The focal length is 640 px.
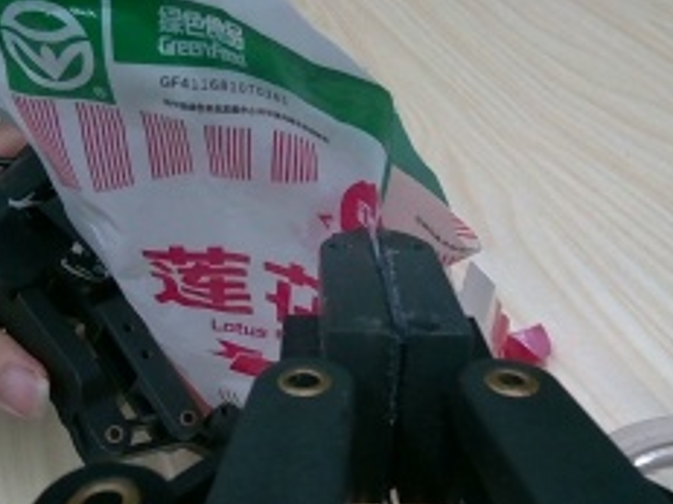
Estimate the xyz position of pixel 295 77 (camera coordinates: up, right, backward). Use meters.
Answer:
(0.029, -0.007, -0.106)

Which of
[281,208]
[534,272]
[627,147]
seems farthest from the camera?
[627,147]

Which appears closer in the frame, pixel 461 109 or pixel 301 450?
pixel 301 450

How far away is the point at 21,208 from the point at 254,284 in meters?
0.084

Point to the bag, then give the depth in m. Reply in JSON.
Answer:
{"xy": [196, 155], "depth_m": 0.122}

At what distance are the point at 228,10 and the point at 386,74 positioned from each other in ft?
0.971

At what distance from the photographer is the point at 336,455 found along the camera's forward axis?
0.201 feet

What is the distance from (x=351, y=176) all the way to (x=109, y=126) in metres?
0.049

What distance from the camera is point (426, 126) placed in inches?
13.60

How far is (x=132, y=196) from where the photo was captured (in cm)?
12.8

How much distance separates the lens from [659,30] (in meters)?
0.376

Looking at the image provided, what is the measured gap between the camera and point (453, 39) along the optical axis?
0.394 m

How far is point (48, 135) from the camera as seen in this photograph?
13.2 centimetres

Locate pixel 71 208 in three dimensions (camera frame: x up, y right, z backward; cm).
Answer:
(1.0, -5.8, -13.6)

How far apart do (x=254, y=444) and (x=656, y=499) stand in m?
0.037

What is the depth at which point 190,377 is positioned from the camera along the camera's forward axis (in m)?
0.170

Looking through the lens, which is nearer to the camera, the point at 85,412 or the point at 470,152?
the point at 85,412

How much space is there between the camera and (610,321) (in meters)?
0.260
